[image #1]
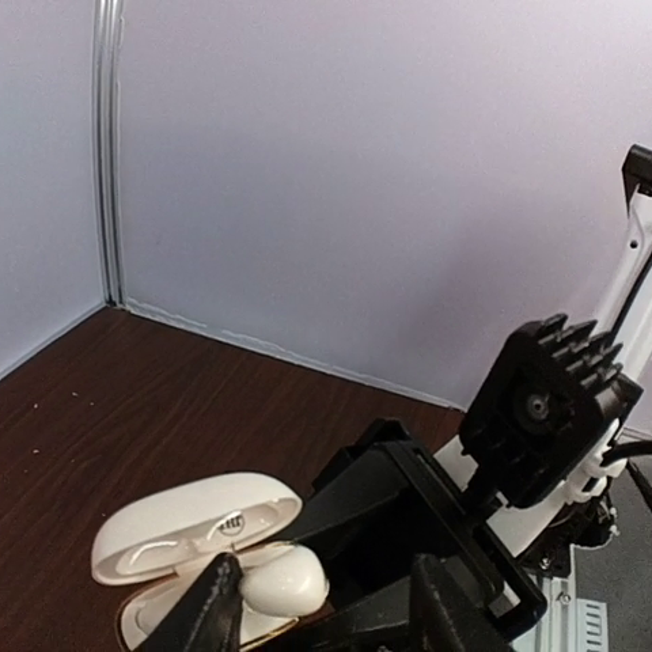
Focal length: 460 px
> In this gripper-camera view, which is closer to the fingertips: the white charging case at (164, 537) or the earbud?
The earbud
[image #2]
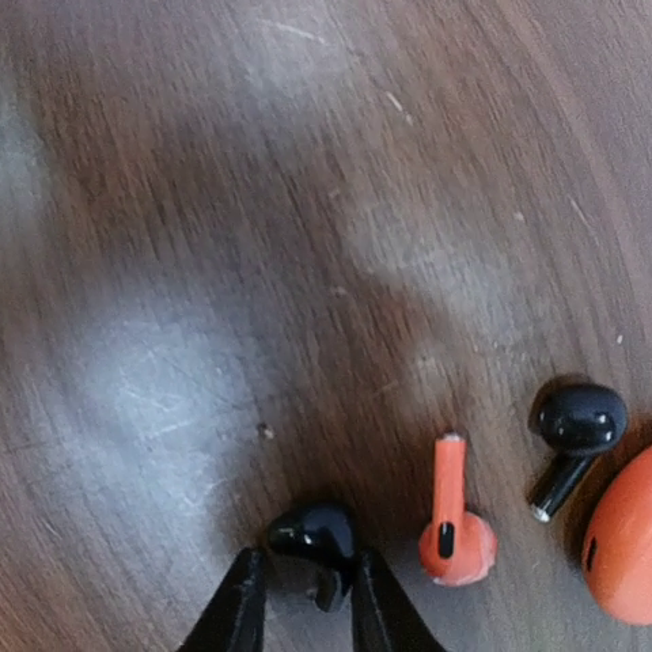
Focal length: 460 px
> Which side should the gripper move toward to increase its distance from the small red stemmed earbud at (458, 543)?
Left
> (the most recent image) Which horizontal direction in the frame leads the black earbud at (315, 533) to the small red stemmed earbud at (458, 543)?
Right
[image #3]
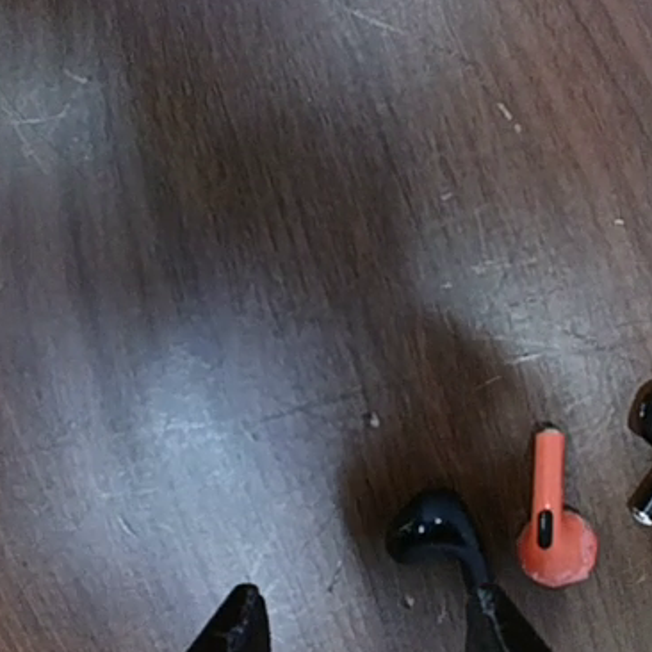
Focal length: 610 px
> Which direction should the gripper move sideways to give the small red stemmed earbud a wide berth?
Left
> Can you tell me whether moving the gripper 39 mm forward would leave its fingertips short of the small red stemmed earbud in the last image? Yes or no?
No
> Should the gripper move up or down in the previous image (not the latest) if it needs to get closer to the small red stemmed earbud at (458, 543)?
Up
